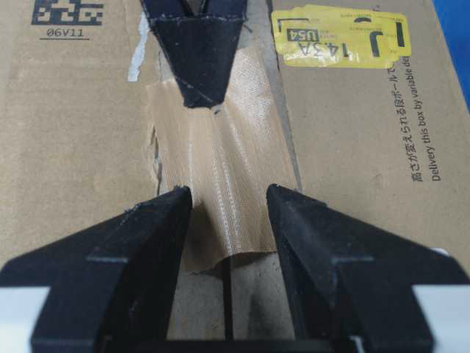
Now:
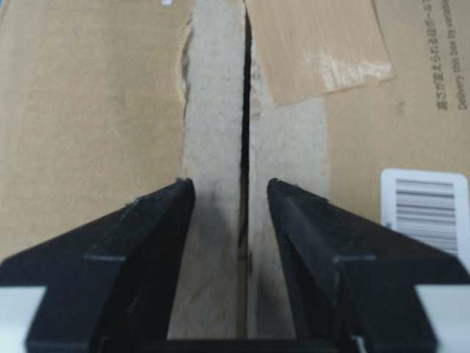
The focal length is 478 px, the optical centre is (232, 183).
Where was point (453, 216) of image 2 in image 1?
hidden
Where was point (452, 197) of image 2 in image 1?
hidden
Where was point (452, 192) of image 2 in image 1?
hidden
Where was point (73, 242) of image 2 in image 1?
on the gripper
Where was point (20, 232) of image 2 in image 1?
out of view
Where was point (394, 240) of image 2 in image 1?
on the gripper
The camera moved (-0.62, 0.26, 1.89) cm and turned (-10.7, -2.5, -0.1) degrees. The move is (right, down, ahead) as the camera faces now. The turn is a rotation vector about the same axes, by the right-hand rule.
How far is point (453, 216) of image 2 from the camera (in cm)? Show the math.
Match in image 1: hidden, so can't triangulate
Depth: about 14.7 cm
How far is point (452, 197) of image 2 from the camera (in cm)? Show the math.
Match in image 1: hidden, so can't triangulate
Depth: about 14.9 cm
